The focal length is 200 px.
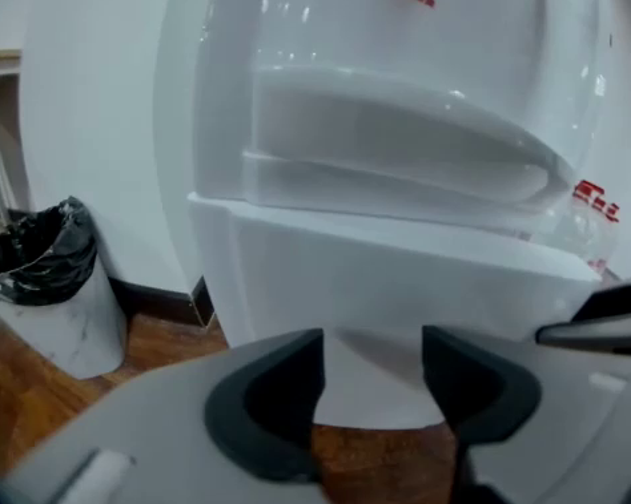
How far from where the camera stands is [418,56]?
69mm

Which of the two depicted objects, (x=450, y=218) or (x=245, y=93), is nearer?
(x=245, y=93)

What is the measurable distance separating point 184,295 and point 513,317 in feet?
1.595

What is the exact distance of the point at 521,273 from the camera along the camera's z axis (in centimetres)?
7.8

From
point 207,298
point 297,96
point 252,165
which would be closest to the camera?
point 297,96

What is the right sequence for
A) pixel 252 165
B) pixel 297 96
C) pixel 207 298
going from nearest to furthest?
pixel 297 96 → pixel 252 165 → pixel 207 298

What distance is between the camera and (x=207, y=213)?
10.0cm

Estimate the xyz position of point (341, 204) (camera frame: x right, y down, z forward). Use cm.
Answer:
(1.2, -2.2, 8.9)

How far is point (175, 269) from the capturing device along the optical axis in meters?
0.352

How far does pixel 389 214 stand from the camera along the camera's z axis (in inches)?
3.61

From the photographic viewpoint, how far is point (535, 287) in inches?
3.07

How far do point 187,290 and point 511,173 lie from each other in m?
0.487

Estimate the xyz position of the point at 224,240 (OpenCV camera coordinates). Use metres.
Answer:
(-0.050, -0.006, 0.108)

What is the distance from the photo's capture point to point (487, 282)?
8.2 cm

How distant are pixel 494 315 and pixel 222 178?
0.549ft

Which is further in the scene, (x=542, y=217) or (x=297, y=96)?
(x=542, y=217)

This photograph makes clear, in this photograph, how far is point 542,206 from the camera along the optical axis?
8.1 centimetres

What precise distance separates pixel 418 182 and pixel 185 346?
49.8 cm

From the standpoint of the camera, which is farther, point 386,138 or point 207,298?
point 207,298

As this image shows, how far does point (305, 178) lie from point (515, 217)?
0.135m

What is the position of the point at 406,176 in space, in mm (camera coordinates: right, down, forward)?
(37, -31, 72)

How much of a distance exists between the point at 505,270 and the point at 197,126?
0.543ft

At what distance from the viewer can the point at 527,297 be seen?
0.082 meters
